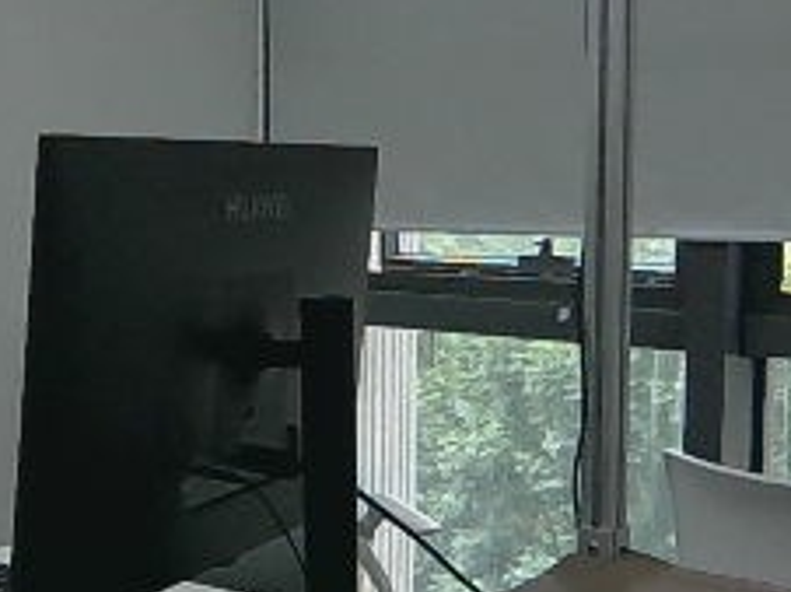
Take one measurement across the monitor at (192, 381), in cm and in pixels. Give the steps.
Physical size ≈ 32.1 cm
Edge pixels: (184, 580), (203, 143)
Size in the image = √((203 - 184)² + (580 - 143)²) = 437 px
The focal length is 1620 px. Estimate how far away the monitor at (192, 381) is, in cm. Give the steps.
Distance = focal length · physical size / size in the image = 1620 · 32.1 / 437 = 119.0 cm
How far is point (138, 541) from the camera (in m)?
1.125
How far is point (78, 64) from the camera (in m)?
2.686
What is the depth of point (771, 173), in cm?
251.5
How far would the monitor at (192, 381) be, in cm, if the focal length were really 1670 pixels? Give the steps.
Distance = focal length · physical size / size in the image = 1670 · 32.1 / 437 = 122.7 cm
